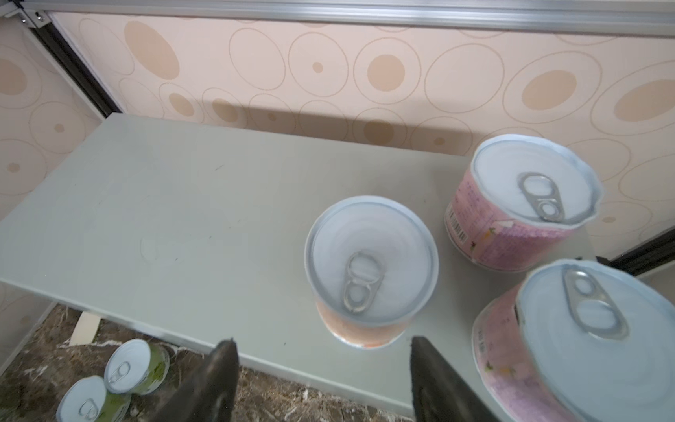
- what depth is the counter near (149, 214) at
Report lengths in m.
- 0.246 metres.
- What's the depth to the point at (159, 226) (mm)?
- 238 millimetres from the camera.
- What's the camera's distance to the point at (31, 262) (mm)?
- Roughly 221 millimetres from the viewpoint.
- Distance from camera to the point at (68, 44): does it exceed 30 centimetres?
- yes
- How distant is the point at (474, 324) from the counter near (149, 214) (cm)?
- About 28.9 centimetres.
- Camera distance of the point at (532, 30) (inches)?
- Estimated at 12.8 inches.
